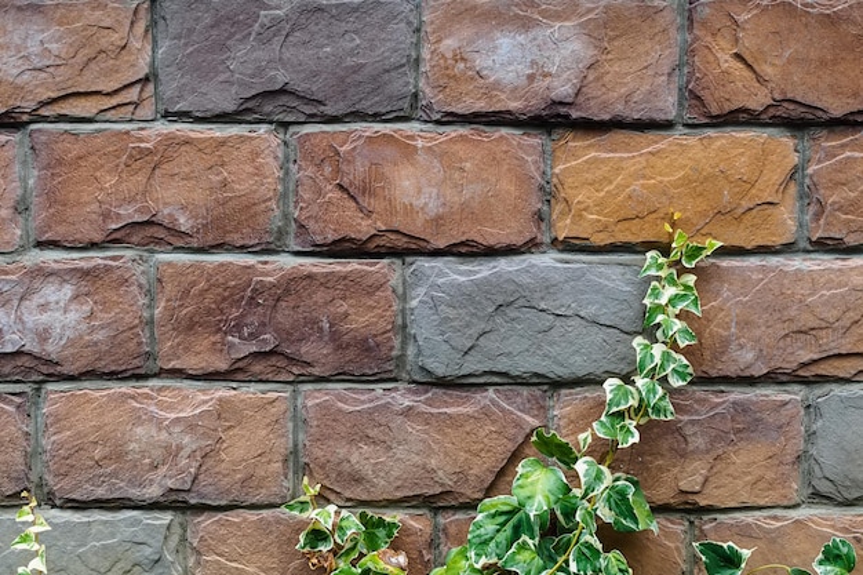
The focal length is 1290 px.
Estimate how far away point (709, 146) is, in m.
1.144
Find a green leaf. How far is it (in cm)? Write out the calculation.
Location: (498, 530)
Edges: (469, 557), (521, 508)
Size in the image = √((521 − 469)² + (557 − 508)²) = 71 px
Actual size ≈ 6.2 cm
Depth = focal length × actual size ÷ size in the image = 1290 × 6.2 ÷ 71 = 112.6 cm
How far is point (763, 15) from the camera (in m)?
1.133
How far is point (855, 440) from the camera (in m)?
1.156
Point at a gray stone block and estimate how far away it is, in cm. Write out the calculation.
Location: (523, 320)
Edges: (410, 320), (641, 317)
Size in the image = √((641 − 410)² + (320 − 317)²) = 231 px
Actual size ≈ 20.6 cm
Depth = focal length × actual size ÷ size in the image = 1290 × 20.6 ÷ 231 = 115.0 cm
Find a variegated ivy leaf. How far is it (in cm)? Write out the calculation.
Location: (538, 486)
Edges: (516, 475), (561, 497)
Size in the image = √((561 − 516)² + (497 − 475)²) = 50 px
Actual size ≈ 4.4 cm
Depth = focal length × actual size ÷ size in the image = 1290 × 4.4 ÷ 50 = 113.5 cm
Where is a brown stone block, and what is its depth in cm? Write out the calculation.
Location: (155, 188)
Edges: (33, 185), (279, 188)
Size in the image = √((279 − 33)² + (188 − 185)²) = 246 px
Actual size ≈ 21.8 cm
Depth = focal length × actual size ÷ size in the image = 1290 × 21.8 ÷ 246 = 114.3 cm
